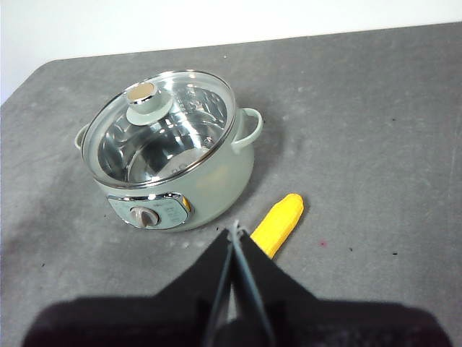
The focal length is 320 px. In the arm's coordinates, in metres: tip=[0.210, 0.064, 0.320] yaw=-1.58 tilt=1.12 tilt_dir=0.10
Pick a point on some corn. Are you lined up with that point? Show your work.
Corn: pixel (278, 223)
Going straight down, the gripper lands: below the picture
Error right in the picture ≈ 0.000 m
Error up in the picture ≈ 0.177 m
Picture right, in the arm's axes = (cos(yaw), sin(yaw)) = (cos(-1.58), sin(-1.58)) = (-0.009, -1.000)
Picture up, in the arm's axes = (-sin(yaw), cos(yaw)) = (1.000, -0.009)
Move = error right · picture right + error up · picture up = 0.000 · (-0.009, -1.000) + 0.177 · (1.000, -0.009) = (0.177, -0.002) m
Goal = tip + move = (0.210, 0.064) + (0.177, -0.002) = (0.387, 0.062) m
Distance to move = √(0.177² + (-0.002)²) = 0.177 m
Lined up (within 0.02 m)? 0.177 ≥ 0.02, so no
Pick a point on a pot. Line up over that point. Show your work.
Pot: pixel (217, 184)
Going straight down, the gripper lands: below the picture
Error right in the picture ≈ -0.075 m
Error up in the picture ≈ 0.220 m
Picture right, in the arm's axes = (cos(yaw), sin(yaw)) = (cos(-1.58), sin(-1.58)) = (-0.009, -1.000)
Picture up, in the arm's axes = (-sin(yaw), cos(yaw)) = (1.000, -0.009)
Move = error right · picture right + error up · picture up = -0.075 · (-0.009, -1.000) + 0.220 · (1.000, -0.009) = (0.221, 0.073) m
Goal = tip + move = (0.210, 0.064) + (0.221, 0.073) = (0.431, 0.137) m
Distance to move = √(0.221² + 0.073²) = 0.233 m
Lined up before moving (within 0.02 m)? 0.233 ≥ 0.02, so no
